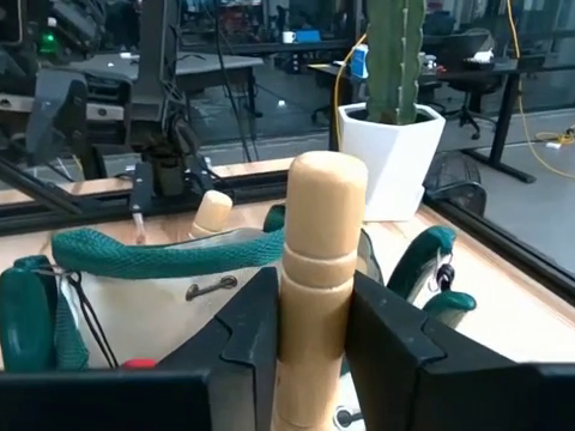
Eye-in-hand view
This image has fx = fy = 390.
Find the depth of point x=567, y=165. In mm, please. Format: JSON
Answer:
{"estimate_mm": 3040}
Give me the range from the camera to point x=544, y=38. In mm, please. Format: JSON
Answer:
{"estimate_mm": 4039}
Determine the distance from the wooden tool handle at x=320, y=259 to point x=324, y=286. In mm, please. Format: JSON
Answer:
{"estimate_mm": 7}
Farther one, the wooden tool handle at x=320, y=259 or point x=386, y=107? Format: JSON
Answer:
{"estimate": "point x=386, y=107"}
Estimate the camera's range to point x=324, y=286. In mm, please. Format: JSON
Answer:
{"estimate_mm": 85}
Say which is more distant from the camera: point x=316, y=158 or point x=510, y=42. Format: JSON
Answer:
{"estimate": "point x=510, y=42"}
